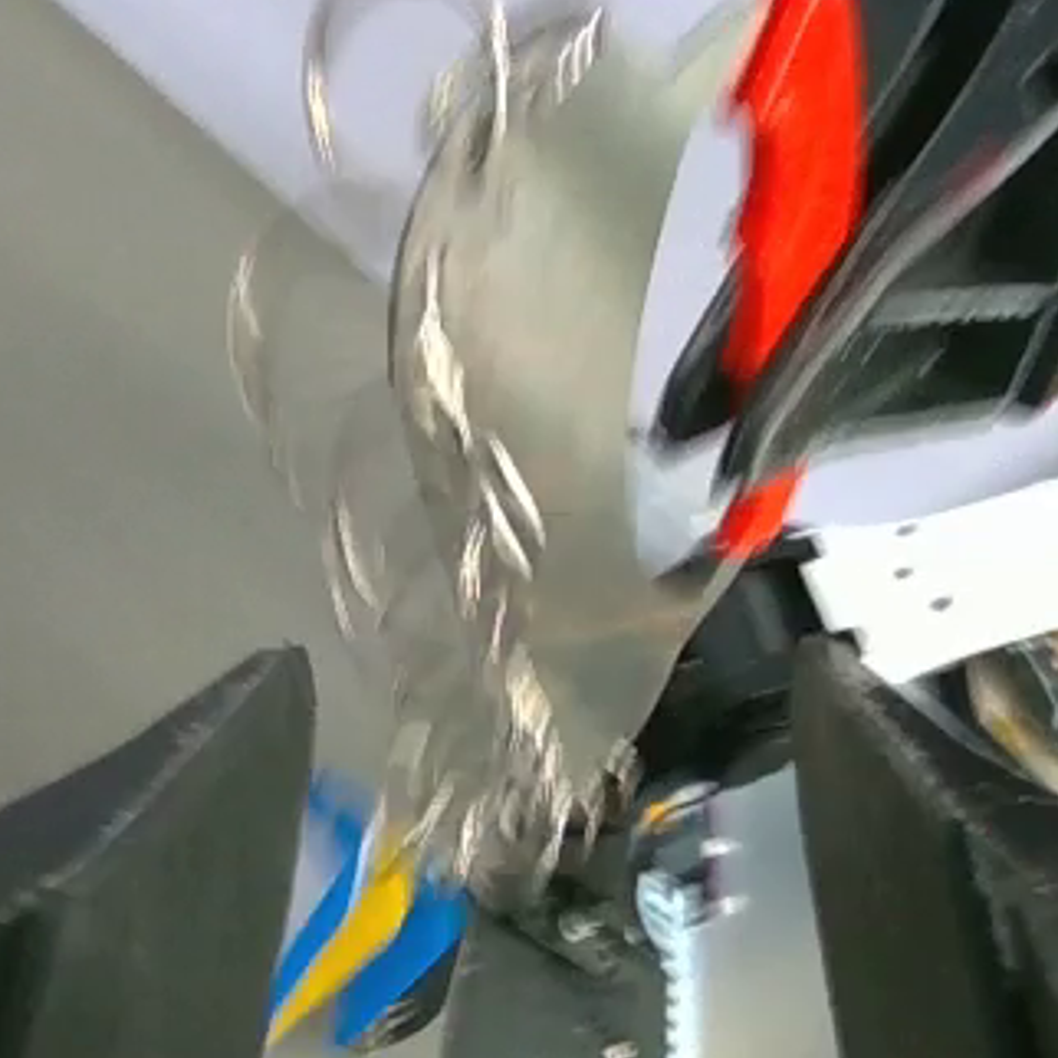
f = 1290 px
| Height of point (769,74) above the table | 12.8 inches |
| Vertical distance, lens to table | 14.0 inches |
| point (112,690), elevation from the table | 0.0 inches |
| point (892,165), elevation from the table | 12.6 inches |
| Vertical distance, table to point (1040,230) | 13.0 inches |
